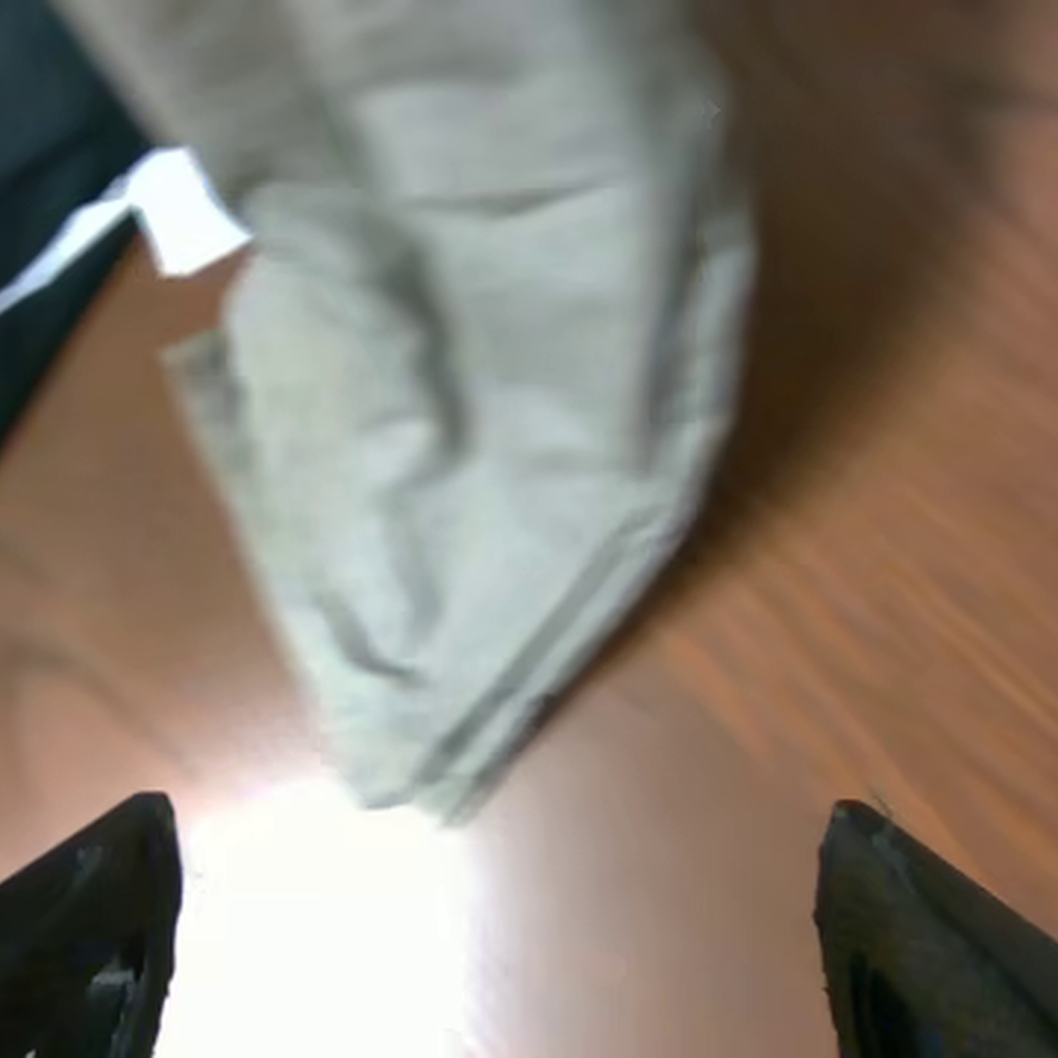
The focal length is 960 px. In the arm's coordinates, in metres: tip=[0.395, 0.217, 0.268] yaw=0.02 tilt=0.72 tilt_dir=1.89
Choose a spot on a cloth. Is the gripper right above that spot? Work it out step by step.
Cloth: at (454, 383)
Going straight down, the gripper lands at: (687, 798)
Gap right in the image ≈ -0.078 m
Gap up in the image ≈ 0.153 m
Image right, in the arm's axes = (cos(yaw), sin(yaw)) = (cos(0.02), sin(0.02)) = (1.000, 0.020)
Image up, in the arm's axes = (-sin(yaw), cos(yaw)) = (-0.020, 1.000)
Move = gap right × image right + gap up × image up = -0.078 × (1.000, 0.020) + 0.153 × (-0.020, 1.000) = (-0.081, 0.151) m
New position = tip + move = (0.395, 0.217) + (-0.081, 0.151) = (0.314, 0.368) m
Length of the move = √((-0.081)² + 0.151²) = 0.171 m
Lined up (within 0.02 m)? 0.171 ≥ 0.02, so no
